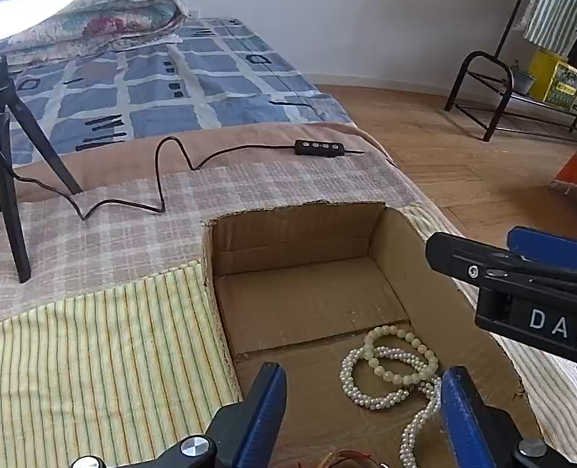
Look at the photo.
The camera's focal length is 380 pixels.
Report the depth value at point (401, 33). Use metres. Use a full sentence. Along the camera's viewing axis, point (401, 33) is 1.655 metres out.
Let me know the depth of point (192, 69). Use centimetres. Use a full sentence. Seen from the camera, point (192, 69) lies at a depth of 79.2 centimetres.
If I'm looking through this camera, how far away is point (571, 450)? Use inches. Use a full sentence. Along the camera's viewing axis, point (571, 450) is 8.7 inches out.
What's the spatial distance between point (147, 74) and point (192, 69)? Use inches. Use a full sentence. distance from point (147, 74) to point (192, 69) is roughly 4.1 inches
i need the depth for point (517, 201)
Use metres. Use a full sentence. Looking through the camera, point (517, 201) is about 1.204 metres away.
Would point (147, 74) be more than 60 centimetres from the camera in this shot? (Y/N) Y
